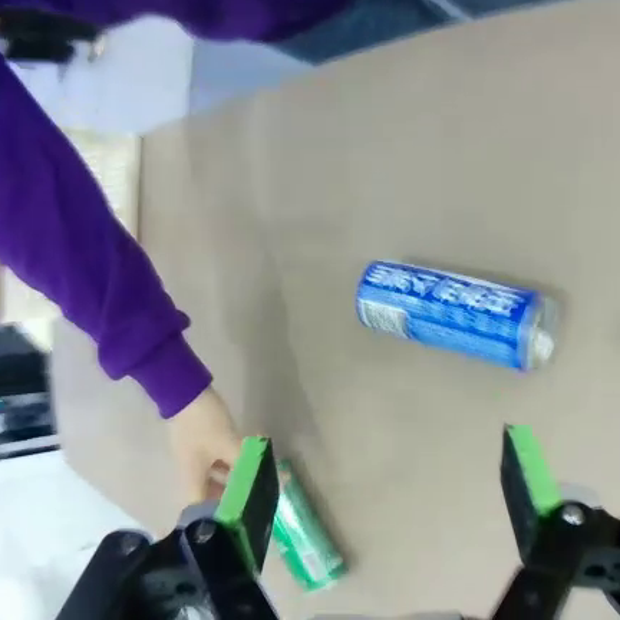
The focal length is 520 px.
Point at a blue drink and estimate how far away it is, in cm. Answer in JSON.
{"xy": [452, 313], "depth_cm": 31.3}
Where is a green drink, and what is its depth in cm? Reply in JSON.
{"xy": [304, 543], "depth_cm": 41.7}
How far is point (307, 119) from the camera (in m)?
0.443
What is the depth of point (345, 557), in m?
0.437
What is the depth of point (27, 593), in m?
0.639
